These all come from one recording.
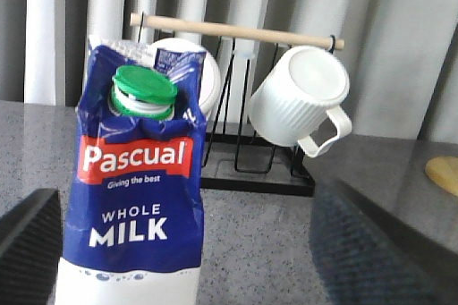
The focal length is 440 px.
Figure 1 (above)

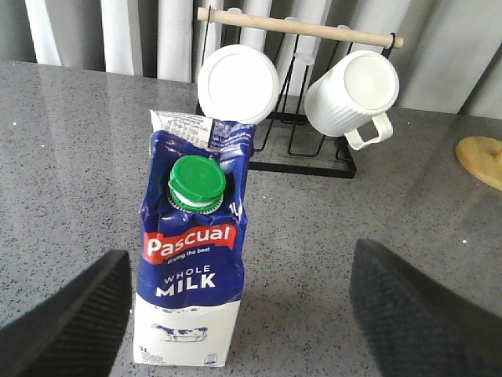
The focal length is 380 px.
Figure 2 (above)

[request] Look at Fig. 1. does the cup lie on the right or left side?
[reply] Right.
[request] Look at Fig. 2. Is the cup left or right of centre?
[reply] Right.
